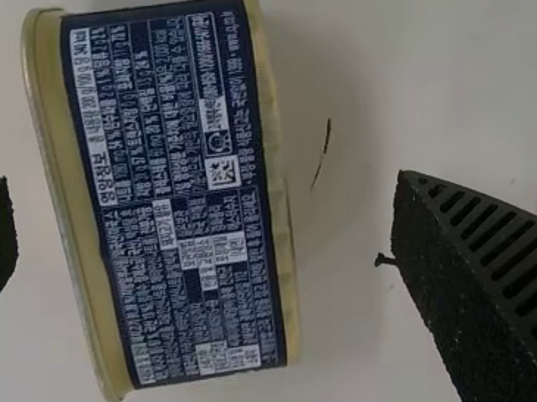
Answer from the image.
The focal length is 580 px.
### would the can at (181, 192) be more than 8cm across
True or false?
false

